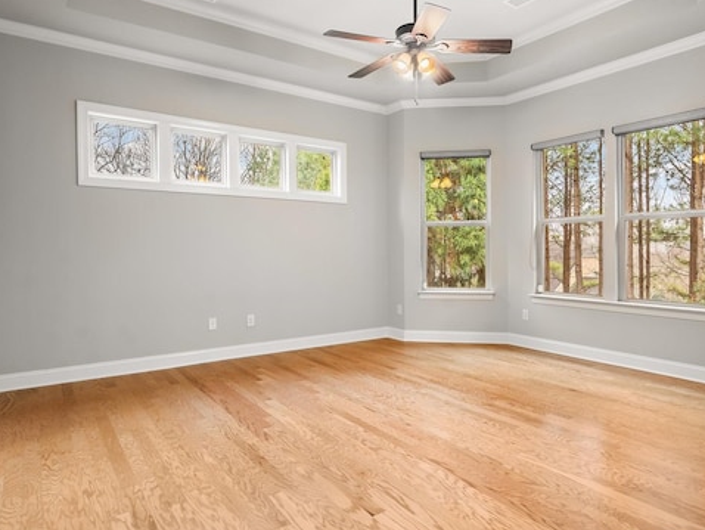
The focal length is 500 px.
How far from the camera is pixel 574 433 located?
2.98 m

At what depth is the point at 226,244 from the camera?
16.7 ft

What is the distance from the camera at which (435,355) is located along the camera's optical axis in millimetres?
5169

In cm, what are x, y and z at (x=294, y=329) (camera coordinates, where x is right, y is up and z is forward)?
(-62, -70, 555)

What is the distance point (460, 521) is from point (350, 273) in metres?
3.98

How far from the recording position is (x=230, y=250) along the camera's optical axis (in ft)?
16.8

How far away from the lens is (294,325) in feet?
18.2

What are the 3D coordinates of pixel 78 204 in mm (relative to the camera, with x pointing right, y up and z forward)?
(-2293, 520, 4380)

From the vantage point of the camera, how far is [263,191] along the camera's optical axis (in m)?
5.29

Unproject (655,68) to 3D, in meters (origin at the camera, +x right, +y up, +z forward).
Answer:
(2.73, 1.76, 4.17)

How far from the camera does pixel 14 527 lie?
2197 millimetres

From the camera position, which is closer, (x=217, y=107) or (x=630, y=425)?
(x=630, y=425)

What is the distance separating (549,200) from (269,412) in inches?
144

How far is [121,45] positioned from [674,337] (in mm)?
5435

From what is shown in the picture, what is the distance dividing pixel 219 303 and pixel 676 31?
15.6 feet

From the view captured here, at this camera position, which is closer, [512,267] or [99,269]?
[99,269]

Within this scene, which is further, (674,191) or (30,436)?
(674,191)

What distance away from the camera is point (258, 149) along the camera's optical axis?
5.35m

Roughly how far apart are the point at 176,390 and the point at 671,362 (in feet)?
13.6

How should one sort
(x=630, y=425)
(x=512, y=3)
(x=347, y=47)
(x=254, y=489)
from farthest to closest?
(x=347, y=47) → (x=512, y=3) → (x=630, y=425) → (x=254, y=489)

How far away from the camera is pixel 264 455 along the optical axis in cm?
282

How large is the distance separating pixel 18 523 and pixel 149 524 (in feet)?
1.81

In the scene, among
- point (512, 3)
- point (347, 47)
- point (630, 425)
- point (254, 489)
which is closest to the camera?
point (254, 489)
